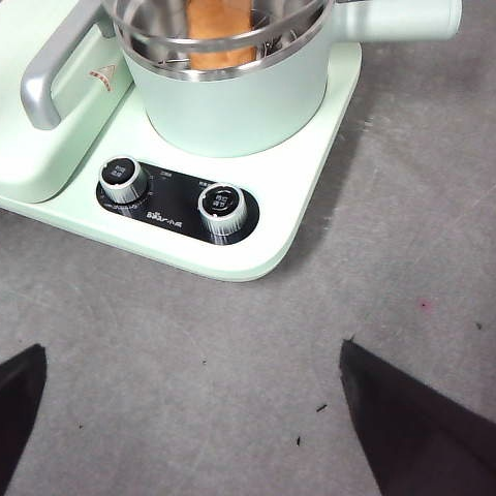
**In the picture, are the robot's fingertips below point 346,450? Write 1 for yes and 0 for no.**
0

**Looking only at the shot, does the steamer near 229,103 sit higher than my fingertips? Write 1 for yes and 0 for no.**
1

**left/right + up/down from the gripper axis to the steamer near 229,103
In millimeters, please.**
right: 26mm, up: 48mm

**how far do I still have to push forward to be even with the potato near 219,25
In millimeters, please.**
253mm

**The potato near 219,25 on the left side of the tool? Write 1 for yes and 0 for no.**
0

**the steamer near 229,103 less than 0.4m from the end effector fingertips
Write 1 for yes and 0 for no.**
1

